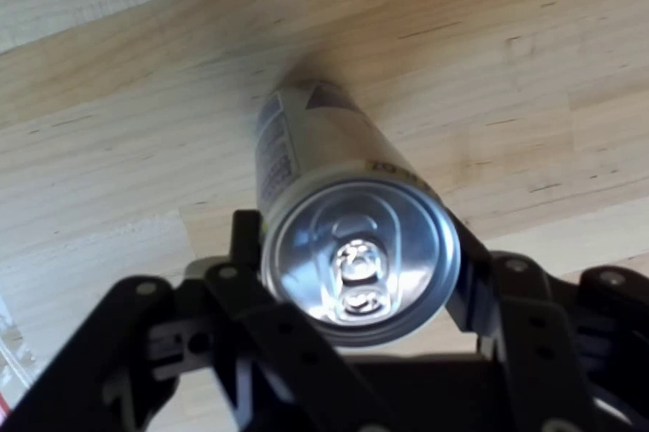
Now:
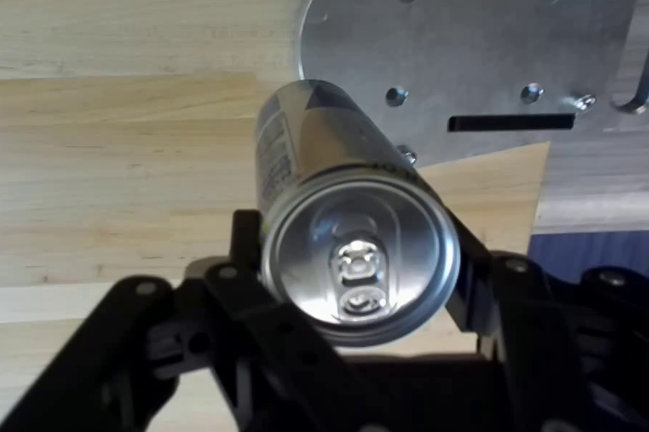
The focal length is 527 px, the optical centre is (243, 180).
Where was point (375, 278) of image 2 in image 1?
moved
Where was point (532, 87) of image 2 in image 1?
out of view
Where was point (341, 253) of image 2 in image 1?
moved
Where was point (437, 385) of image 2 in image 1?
on the gripper
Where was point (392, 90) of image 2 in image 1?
out of view
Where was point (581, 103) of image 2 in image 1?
out of view
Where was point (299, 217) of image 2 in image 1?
moved
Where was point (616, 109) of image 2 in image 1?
out of view
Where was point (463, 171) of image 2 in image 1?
out of view
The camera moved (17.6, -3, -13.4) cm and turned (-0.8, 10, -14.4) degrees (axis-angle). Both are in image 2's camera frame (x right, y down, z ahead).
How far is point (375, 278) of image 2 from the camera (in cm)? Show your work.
Same point in image 1: it moved, so can't triangulate
Depth by eye ≈ 14.3 cm
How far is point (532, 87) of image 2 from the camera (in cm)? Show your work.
Same point in image 1: out of view, so can't triangulate
Depth by eye ≈ 38.1 cm
